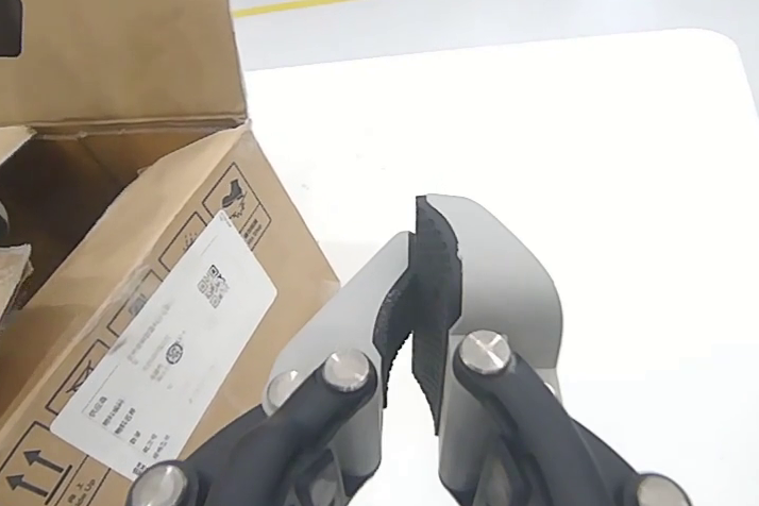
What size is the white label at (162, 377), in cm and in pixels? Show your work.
Real size ≈ 12.4 cm
Edges: (98, 460), (256, 258)
Apparent size = sqrt((256 - 98)^2 + (460 - 258)^2) = 256 px
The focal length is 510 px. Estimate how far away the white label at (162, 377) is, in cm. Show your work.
Depth = focal length * real size / apparent size = 510 * 12.4 / 256 = 24.7 cm
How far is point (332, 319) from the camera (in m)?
0.100
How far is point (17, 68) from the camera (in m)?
0.331
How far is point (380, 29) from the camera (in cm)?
206.6
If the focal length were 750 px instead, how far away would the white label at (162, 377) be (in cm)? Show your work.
Depth = focal length * real size / apparent size = 750 * 12.4 / 256 = 36.3 cm
